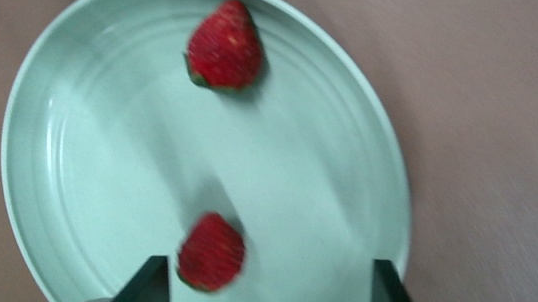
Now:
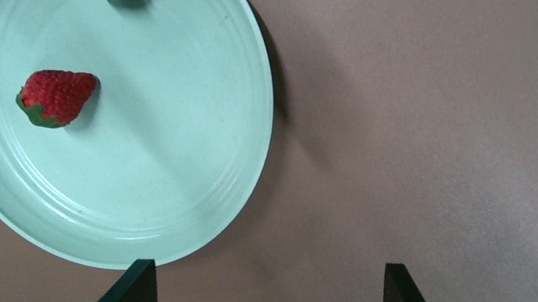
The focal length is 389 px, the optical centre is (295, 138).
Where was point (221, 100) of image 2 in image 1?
[326, 222]
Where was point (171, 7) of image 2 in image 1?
[285, 107]
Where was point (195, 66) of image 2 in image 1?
[302, 178]
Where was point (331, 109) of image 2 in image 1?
[459, 256]
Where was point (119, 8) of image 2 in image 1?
[222, 96]
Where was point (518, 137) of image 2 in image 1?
out of view
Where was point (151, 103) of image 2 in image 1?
[241, 208]
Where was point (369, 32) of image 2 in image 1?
[529, 178]
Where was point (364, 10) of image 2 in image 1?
[528, 152]
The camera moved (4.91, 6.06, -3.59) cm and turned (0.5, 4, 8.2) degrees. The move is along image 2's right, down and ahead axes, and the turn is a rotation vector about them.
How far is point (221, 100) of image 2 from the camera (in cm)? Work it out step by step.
In image 1: (326, 222)
Lens distortion: small
With the camera's turn undone = (326, 222) rotated by (-0.5, -4, -8.2) degrees = (311, 222)
Disparity in y = 222 - 100 = 122 px
Pixels from centre = 222 - 138 = 84 px
Depth = (focal length × move down - pixels from centre × move ahead) / disparity = (389 × 6.06 - 84 × (-3.59)) / 122 = (2357.34 - (-301.56)) / 122 = 2658.9 / 122 = 21.8 cm
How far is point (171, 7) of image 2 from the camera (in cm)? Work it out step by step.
In image 1: (285, 107)
Lens distortion: small
With the camera's turn undone = (285, 107) rotated by (-0.5, -4, -8.2) degrees = (254, 114)
Disparity in y = 114 - 7 = 107 px
Pixels from centre = 114 - 138 = -24 px
Depth = (focal length × move down - pixels from centre × move ahead) / disparity = (389 × 6.06 - (-24) × (-3.59)) / 107 = (2357.34 - 86.16) / 107 = 2271.18 / 107 = 21.2 cm
